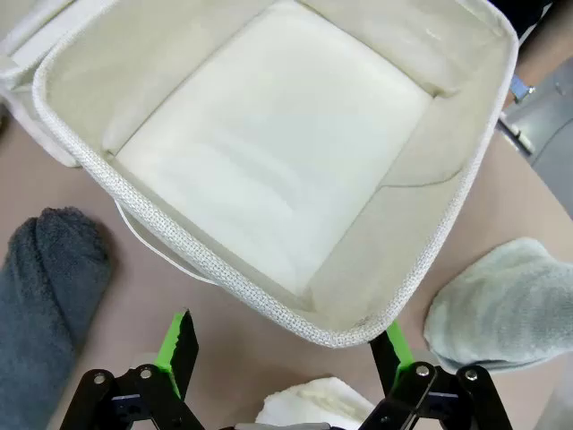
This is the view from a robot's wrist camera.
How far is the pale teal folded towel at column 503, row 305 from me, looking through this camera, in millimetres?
171 millimetres
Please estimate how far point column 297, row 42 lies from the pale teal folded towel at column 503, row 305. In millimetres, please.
292 millimetres
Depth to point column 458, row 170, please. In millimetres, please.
151 millimetres
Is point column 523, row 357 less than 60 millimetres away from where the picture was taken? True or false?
false
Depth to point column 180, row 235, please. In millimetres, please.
118 millimetres
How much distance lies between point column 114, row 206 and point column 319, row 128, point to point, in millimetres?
188 millimetres
